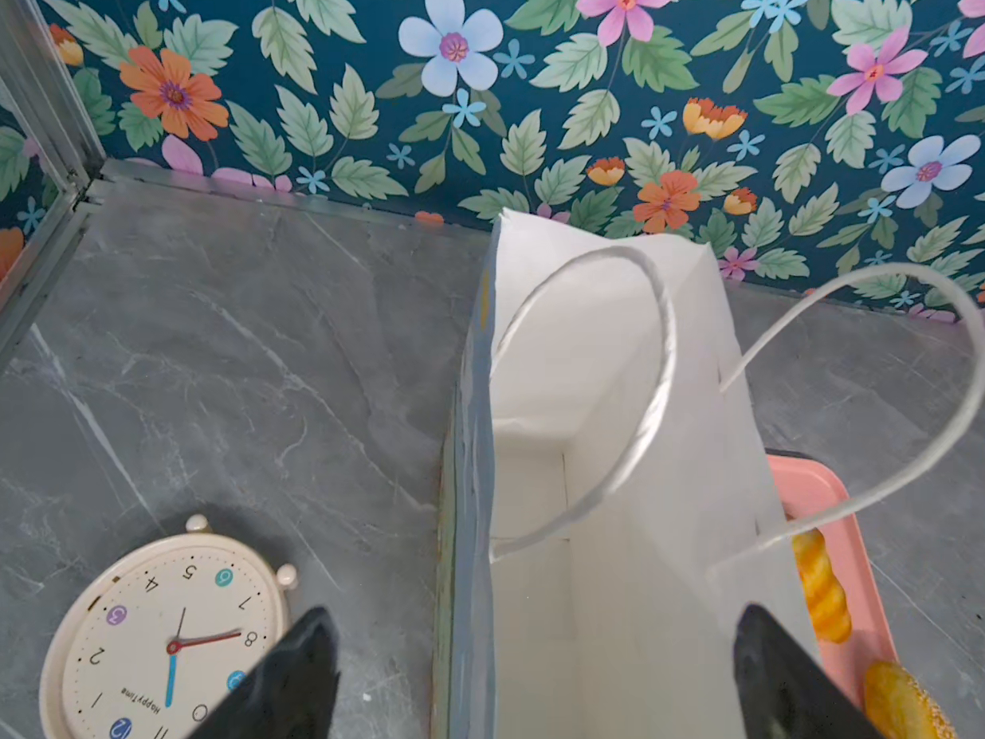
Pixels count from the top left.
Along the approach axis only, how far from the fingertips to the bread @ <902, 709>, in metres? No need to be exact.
0.17 metres
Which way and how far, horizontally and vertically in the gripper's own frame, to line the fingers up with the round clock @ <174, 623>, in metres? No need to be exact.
Left: 0.22 metres, down: 0.21 metres
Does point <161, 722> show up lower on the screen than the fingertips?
Yes
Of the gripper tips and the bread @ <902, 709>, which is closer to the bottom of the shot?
The bread @ <902, 709>
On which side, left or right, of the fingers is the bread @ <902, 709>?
Right
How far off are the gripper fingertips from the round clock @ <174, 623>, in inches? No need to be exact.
14 inches
